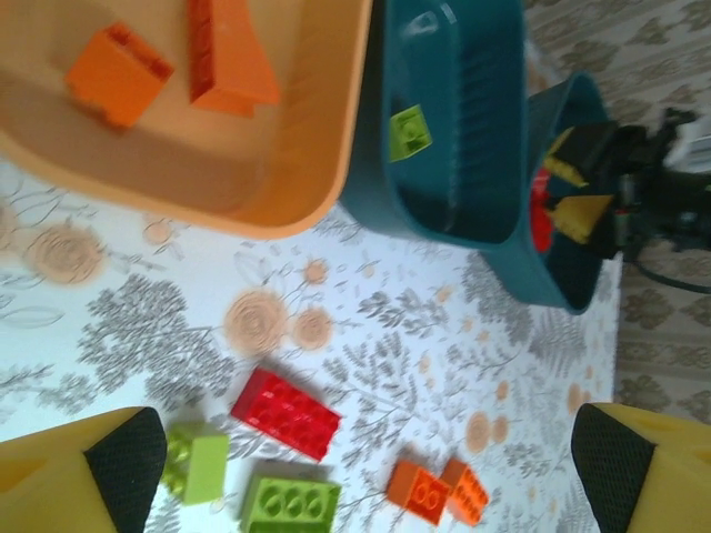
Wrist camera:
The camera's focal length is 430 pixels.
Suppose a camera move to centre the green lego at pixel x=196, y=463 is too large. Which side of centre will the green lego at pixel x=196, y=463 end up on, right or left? right
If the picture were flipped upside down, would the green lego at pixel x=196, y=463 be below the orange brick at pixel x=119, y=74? no
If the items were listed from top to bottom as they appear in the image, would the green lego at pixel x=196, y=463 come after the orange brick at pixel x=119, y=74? yes
